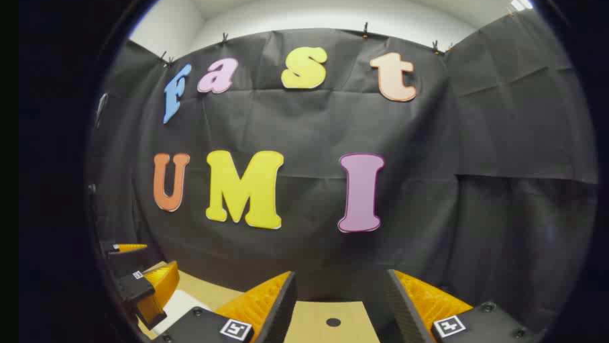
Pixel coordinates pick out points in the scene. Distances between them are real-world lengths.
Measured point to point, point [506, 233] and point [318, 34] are 122.4 centimetres apart.
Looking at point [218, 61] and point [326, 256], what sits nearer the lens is point [326, 256].
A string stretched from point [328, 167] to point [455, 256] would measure 66.1 centimetres.
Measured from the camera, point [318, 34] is 86.9 centimetres away.
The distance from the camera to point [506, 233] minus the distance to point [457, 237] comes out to -21.1 centimetres.
